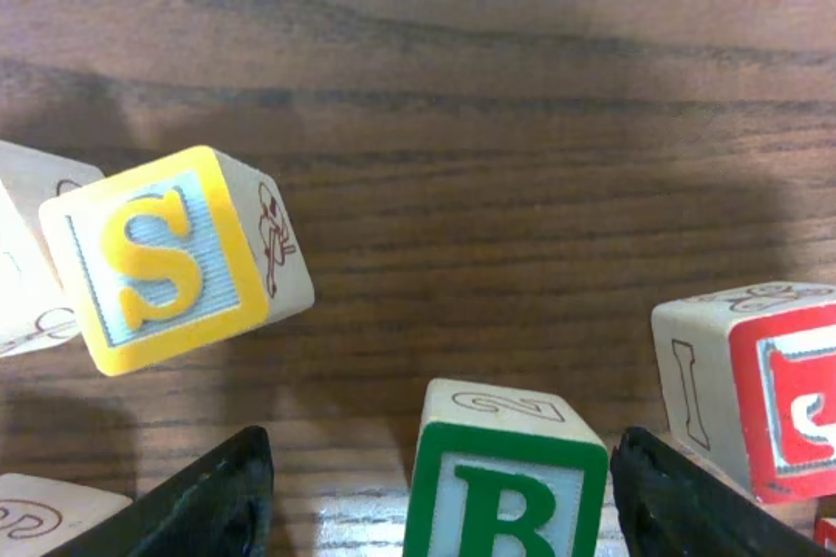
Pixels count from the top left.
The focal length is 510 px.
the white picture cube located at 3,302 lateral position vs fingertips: Left 7 cm
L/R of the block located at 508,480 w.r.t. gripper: Right
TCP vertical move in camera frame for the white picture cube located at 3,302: Up
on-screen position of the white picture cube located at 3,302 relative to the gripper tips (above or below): Above
